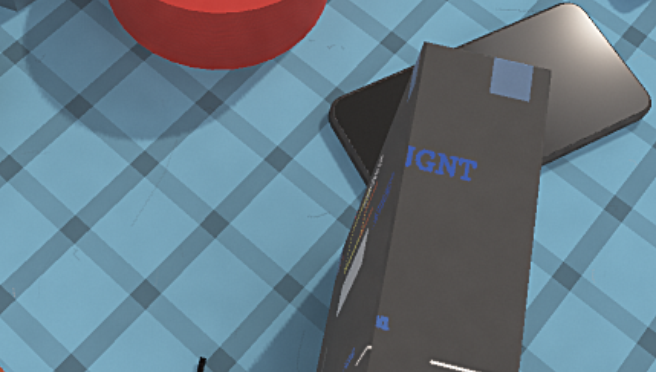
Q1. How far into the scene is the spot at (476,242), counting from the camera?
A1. Somewhere near 0.224 metres.

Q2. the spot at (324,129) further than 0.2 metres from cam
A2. yes

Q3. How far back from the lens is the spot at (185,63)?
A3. Around 0.429 metres.

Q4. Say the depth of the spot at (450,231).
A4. Somewhere near 0.224 metres.

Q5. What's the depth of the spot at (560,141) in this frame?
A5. Approximately 0.429 metres.

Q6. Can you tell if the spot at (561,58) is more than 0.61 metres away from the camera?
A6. no

